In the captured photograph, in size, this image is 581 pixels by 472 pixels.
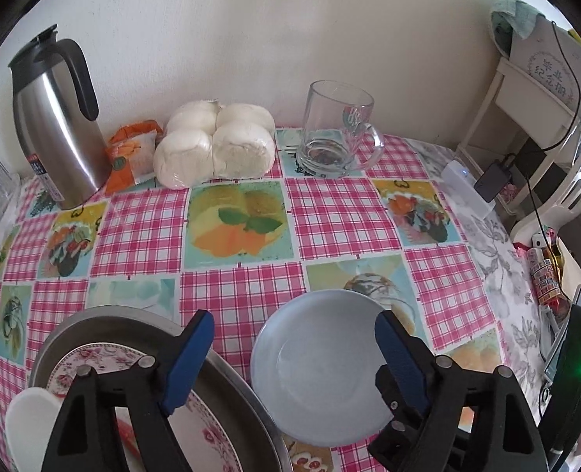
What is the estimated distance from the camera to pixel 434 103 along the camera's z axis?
391mm

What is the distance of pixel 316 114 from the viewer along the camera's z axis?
25.1cm

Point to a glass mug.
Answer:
(337,130)

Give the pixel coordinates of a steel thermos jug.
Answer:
[56, 122]

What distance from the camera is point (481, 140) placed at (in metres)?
0.46

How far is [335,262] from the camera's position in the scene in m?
0.24

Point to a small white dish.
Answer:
(29, 426)

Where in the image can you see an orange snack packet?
[132, 153]

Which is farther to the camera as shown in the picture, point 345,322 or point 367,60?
point 367,60

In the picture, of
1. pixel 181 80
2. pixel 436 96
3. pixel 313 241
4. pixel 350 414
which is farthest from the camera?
pixel 436 96

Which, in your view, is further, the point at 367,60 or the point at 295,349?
the point at 367,60

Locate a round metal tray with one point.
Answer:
(232,387)

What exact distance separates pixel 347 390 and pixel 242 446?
0.296 feet

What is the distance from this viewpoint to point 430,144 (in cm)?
41.9

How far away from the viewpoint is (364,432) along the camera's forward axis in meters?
0.11

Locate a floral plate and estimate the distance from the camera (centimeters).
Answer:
(212, 437), 10.9 centimeters

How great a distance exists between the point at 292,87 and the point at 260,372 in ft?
1.35

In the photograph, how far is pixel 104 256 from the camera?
0.705ft

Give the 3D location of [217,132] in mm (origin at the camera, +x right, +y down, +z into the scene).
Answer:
(-83, -119, 246)

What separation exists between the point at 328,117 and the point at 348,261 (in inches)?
6.38

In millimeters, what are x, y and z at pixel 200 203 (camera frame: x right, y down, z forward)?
(-106, -39, 266)

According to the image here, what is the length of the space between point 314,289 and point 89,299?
245mm

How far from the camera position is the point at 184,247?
23.4cm
